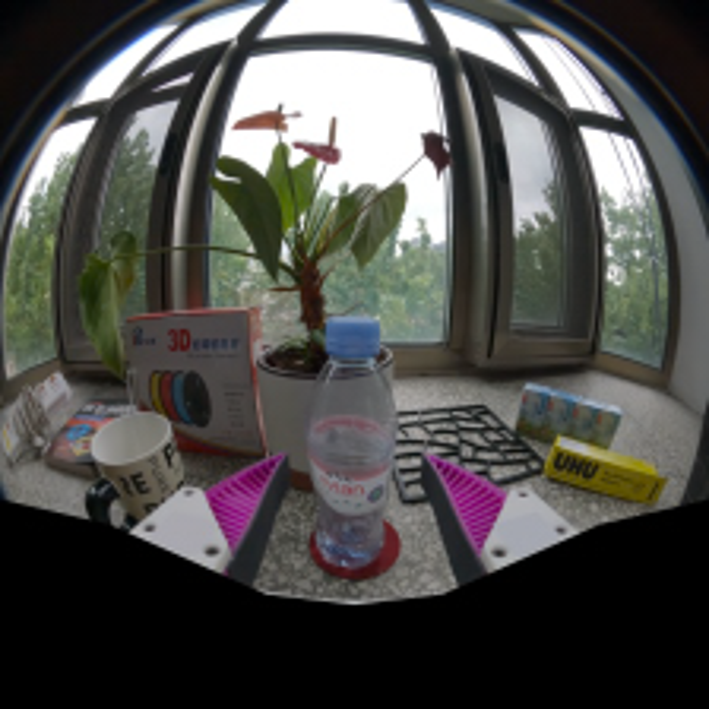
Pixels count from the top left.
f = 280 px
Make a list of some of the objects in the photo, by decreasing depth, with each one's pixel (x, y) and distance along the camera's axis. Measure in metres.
black trivet: [473, 438]; 0.418 m
blue tissue pack: [545, 416]; 0.370 m
3D filament box: [194, 368]; 0.319 m
potted anthurium plant: [299, 232]; 0.314 m
red round coaster: [390, 539]; 0.229 m
clear plastic water bottle: [352, 413]; 0.158 m

